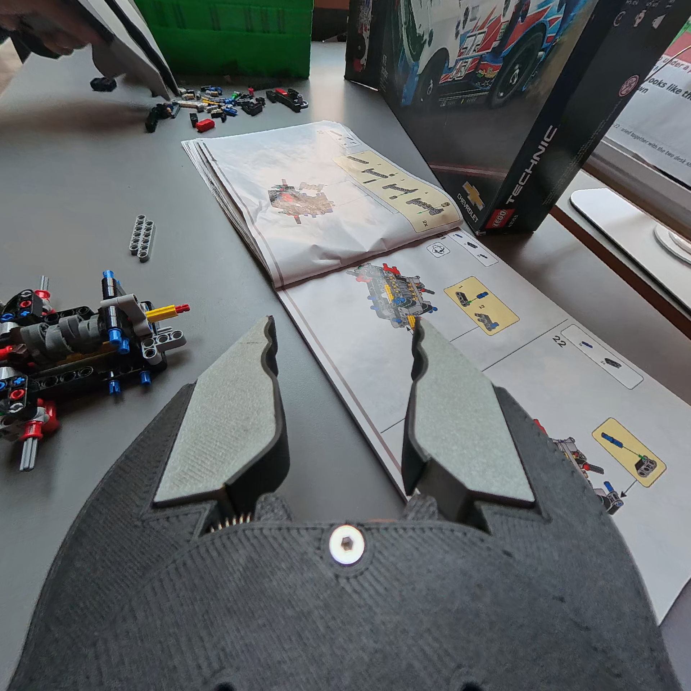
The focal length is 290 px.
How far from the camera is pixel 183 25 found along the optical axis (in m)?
0.41

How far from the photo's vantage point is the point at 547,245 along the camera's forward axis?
0.929ft

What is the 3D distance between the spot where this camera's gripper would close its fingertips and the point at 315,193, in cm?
20.1

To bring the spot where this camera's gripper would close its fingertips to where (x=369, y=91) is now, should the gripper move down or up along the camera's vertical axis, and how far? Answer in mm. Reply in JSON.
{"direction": "up", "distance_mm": 405}

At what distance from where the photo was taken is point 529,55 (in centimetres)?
20.7

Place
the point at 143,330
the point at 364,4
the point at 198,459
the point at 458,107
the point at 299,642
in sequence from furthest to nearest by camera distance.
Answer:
1. the point at 364,4
2. the point at 458,107
3. the point at 143,330
4. the point at 198,459
5. the point at 299,642

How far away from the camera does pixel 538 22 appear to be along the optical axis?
0.20 meters

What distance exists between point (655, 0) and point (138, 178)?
0.41 m

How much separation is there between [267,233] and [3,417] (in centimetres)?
18.8

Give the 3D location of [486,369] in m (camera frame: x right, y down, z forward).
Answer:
(0.096, 0.016, 0.197)

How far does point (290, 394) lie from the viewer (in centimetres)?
18.1

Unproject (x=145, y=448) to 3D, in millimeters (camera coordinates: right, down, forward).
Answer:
(-49, 25, 70)

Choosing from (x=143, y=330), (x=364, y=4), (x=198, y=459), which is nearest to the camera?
(x=198, y=459)

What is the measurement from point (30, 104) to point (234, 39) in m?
0.28

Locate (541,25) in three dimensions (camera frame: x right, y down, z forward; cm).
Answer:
(13.2, -21.6, 19.6)

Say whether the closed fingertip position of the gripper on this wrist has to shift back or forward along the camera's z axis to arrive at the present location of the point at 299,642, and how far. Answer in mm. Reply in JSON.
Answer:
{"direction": "back", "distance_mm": 113}

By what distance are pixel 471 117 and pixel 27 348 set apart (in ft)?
1.24

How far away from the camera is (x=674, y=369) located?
0.21m

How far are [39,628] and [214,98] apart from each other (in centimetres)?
55.8

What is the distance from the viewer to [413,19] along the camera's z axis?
0.35 metres

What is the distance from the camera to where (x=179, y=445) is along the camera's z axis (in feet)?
0.23

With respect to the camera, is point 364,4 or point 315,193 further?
point 364,4

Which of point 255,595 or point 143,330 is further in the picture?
point 143,330

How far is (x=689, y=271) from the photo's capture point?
0.27 metres

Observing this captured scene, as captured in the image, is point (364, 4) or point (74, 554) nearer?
point (74, 554)

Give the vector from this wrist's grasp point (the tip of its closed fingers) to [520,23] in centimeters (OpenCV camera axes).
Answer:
(12.8, -22.1, 6.0)
